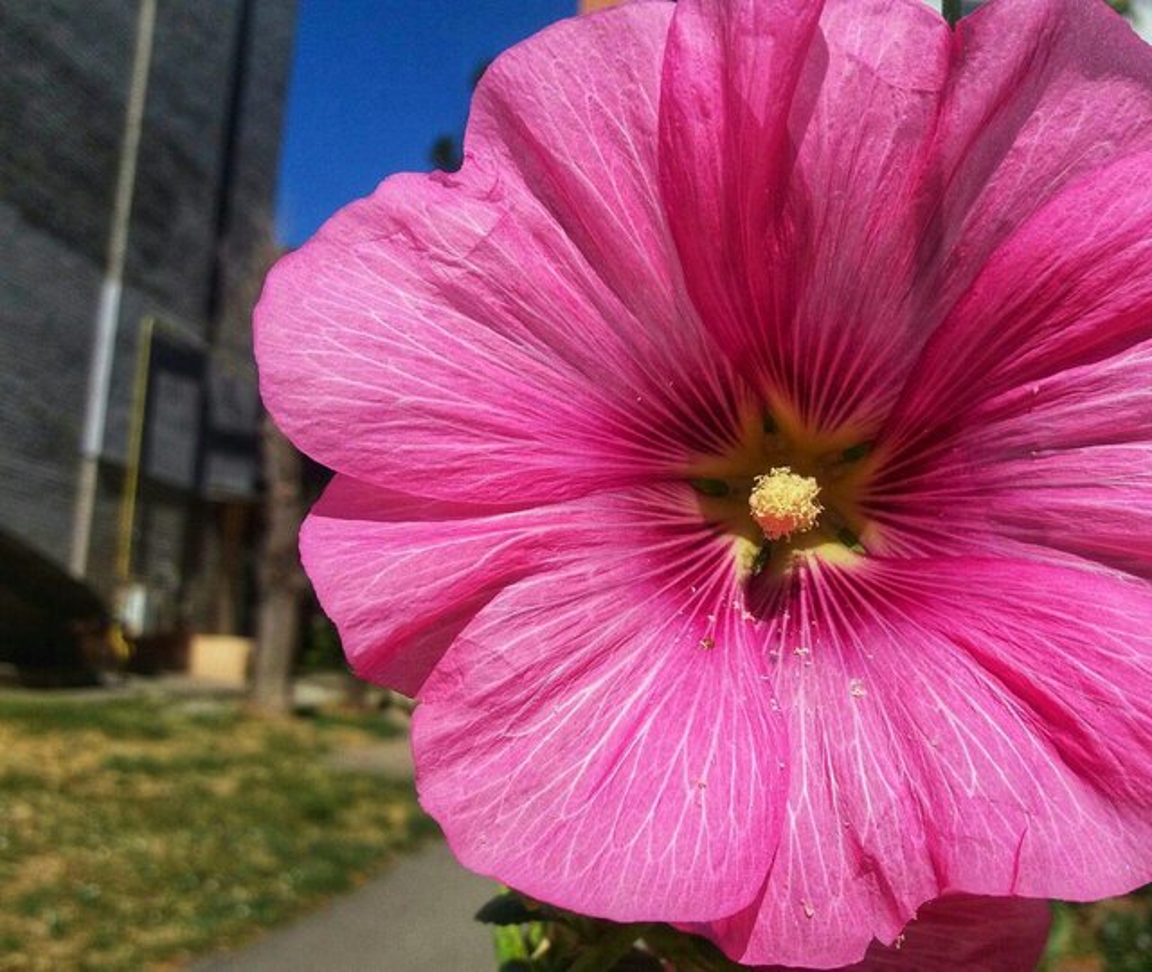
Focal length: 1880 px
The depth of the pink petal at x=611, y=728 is 19 cm.
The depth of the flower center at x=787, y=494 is 22 cm.
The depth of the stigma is 22 cm.
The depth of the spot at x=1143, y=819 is 18 cm.
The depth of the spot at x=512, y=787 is 19 cm.
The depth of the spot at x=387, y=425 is 20 cm.
